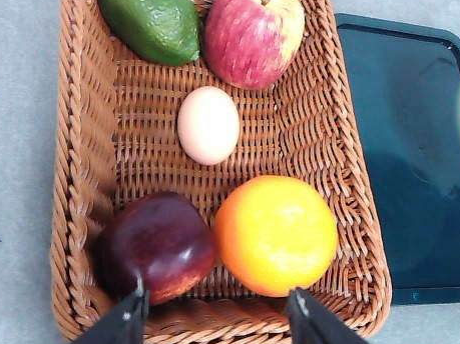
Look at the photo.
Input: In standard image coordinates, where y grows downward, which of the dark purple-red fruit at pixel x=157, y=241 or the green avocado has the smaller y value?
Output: the green avocado
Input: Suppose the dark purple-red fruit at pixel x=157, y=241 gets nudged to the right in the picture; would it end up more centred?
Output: yes
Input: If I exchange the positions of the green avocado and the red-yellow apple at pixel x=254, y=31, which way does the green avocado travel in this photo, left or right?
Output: right
